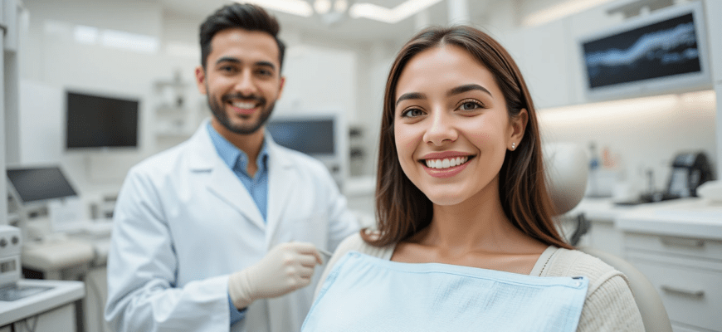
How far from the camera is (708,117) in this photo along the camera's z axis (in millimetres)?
2354

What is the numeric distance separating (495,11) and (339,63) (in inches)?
83.1

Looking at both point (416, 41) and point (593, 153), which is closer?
point (416, 41)

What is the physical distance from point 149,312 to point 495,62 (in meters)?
1.08

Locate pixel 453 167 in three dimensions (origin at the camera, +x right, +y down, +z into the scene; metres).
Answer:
(0.19, 0.00, 0.82)

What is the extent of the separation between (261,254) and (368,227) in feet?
1.25

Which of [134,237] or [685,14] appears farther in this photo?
[685,14]

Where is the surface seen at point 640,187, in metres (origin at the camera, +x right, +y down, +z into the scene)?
(1.72, 0.13, 2.54)

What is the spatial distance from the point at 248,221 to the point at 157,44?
4367mm

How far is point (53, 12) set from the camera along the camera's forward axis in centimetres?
423

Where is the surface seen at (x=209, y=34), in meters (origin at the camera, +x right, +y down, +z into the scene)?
(-0.51, -0.44, 1.39)

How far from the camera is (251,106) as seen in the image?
137 cm

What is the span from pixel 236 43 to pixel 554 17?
4203 mm

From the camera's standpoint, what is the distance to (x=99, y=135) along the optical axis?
3191 millimetres

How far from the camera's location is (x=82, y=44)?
3553 mm

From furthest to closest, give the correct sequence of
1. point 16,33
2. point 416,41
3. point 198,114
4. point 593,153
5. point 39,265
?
point 198,114
point 593,153
point 39,265
point 16,33
point 416,41

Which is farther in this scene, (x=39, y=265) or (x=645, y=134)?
(x=645, y=134)

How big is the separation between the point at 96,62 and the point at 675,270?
14.0 feet

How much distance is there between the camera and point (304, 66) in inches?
173

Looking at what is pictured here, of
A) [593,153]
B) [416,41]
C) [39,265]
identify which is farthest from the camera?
[593,153]

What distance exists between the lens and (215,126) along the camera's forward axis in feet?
4.92

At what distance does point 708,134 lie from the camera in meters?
2.36

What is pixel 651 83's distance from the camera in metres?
2.27
